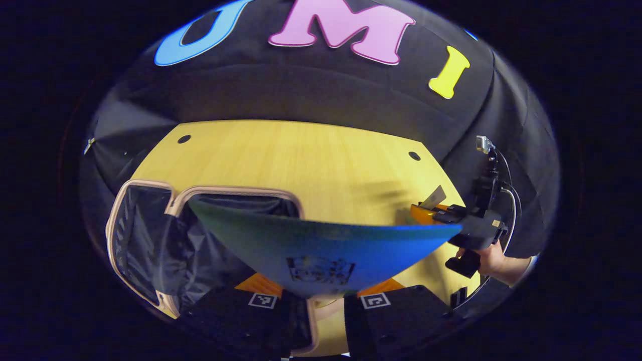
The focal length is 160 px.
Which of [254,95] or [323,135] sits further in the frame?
[323,135]

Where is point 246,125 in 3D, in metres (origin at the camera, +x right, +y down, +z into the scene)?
(-0.268, -0.236, 0.503)

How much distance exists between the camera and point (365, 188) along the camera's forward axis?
0.394 meters

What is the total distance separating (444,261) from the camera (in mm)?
263

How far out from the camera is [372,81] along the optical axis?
1.240ft

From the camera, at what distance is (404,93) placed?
0.394 m

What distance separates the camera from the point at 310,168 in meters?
0.412

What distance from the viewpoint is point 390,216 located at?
34.6 centimetres

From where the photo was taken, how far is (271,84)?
0.366m

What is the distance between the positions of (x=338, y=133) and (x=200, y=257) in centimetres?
57.1

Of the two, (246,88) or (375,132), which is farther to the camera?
(375,132)

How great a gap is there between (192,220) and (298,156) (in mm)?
320

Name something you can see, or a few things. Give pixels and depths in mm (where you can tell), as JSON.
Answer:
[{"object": "wide blue-green tube", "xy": [321, 250]}, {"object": "open pink suitcase", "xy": [151, 225]}, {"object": "white tube", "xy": [434, 197], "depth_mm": 267}]

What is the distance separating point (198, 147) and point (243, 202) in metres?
0.336

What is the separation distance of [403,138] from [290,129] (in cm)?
49.5

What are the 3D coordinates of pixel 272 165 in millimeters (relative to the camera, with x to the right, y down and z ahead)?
(-125, -52, 397)

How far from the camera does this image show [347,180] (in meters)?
0.401
